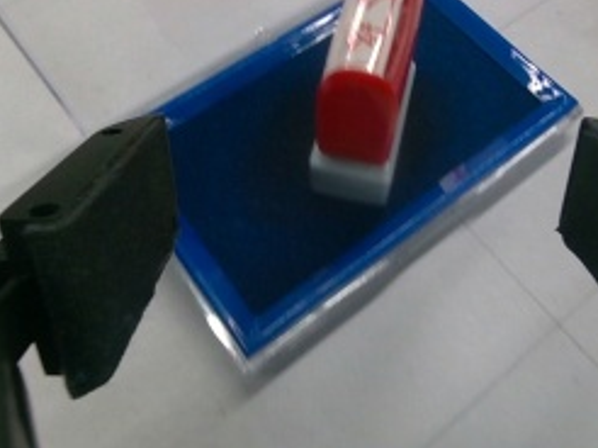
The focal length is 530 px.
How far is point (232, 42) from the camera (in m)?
0.202
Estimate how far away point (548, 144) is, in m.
0.184
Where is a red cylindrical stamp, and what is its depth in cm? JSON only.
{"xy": [375, 32], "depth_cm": 12.0}
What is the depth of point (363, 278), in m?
0.150
